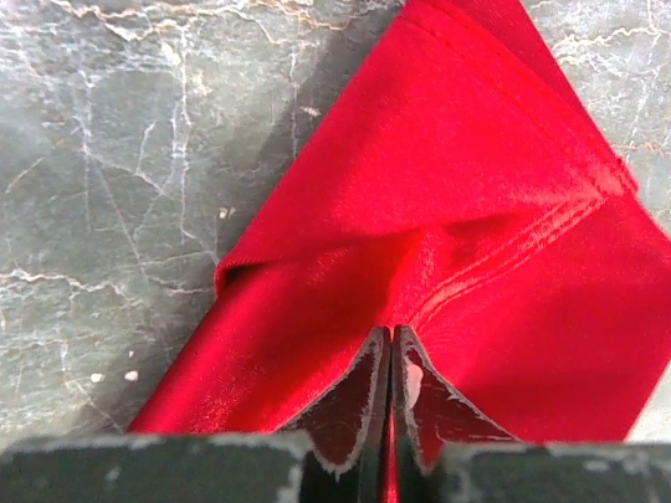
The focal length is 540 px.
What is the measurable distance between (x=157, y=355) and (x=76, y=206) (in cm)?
4.1

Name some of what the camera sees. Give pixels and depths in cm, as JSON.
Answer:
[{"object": "thin bright red cloth napkin", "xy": [460, 183], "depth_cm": 13.6}]

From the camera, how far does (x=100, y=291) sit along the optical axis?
11.7cm

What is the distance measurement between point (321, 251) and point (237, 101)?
39 mm

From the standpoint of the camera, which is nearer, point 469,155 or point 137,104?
point 137,104

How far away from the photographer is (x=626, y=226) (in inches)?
6.75

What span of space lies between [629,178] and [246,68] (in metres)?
0.14

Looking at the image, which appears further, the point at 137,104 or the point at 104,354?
the point at 104,354

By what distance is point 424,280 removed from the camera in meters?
0.14

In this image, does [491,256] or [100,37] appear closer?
[100,37]

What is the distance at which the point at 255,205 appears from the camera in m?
0.12

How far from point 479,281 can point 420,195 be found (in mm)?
41

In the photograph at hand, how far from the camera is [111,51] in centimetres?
9.8

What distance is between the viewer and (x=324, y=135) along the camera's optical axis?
121 millimetres

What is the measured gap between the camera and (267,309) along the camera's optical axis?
0.13m

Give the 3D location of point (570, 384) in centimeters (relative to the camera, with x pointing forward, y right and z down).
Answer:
(17.7, 8.2, 4.6)

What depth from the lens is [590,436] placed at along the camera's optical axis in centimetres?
17.3

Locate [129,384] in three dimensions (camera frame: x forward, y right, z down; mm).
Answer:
(131, -48, 31)
